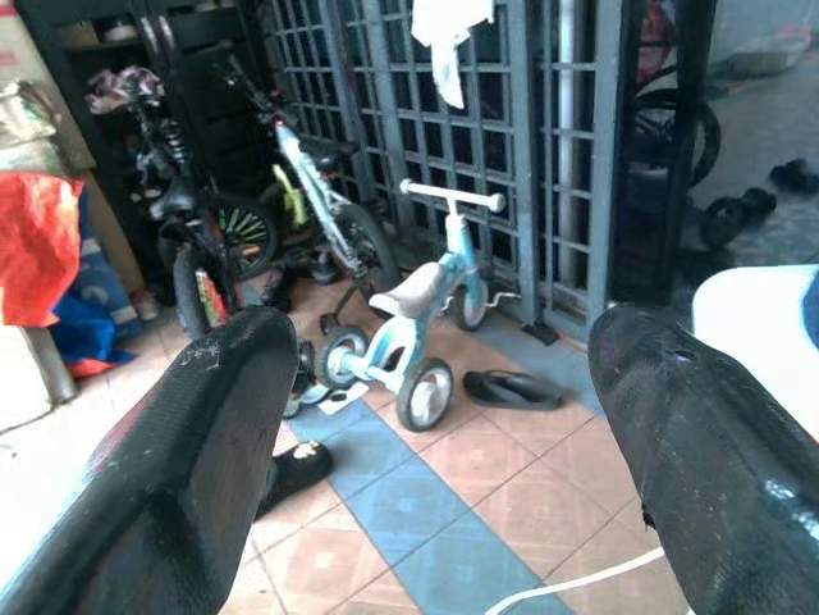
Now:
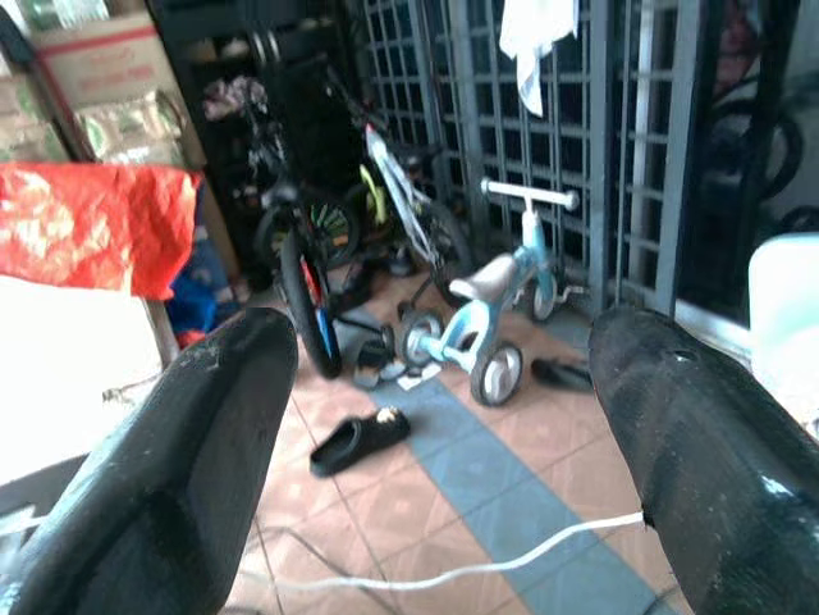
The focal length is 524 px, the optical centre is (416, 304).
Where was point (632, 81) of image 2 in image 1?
[554, 72]
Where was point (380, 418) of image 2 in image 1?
[298, 454]
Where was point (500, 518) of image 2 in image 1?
[434, 562]
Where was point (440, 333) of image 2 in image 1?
[364, 351]
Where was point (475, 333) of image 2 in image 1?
[402, 348]
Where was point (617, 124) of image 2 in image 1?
[540, 119]
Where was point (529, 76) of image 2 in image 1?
[446, 66]
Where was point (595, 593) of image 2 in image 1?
out of view
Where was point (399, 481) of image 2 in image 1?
[322, 527]
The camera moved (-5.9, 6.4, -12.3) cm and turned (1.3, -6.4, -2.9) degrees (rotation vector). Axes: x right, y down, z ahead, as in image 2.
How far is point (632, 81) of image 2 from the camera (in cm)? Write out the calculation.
Match in image 1: (554, 72)
Lens distortion: small
Corrected for the turn = (554, 72) rotated by (-1.3, 6.4, 2.9) degrees = (629, 87)
Disparity in y = 87 − 81 = 6 px, too small to triangulate
Depth by eye ≈ 122.1 cm
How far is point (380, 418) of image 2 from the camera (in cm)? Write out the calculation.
Match in image 1: (298, 454)
Lens distortion: small
Corrected for the turn = (298, 454) rotated by (-1.3, 6.4, 2.9) degrees = (350, 459)
Disparity in y = 459 − 418 = 41 px
Pixels from centre = 459 − 304 = 155 px
Depth = (focal length × move down − pixels from centre × move ahead) ÷ disparity = (524 × 6.4 − 155 × (-12.3)) ÷ 41 = (3353.6 − (-1906.5)) ÷ 41 = 5260.1 ÷ 41 = 128.3 cm
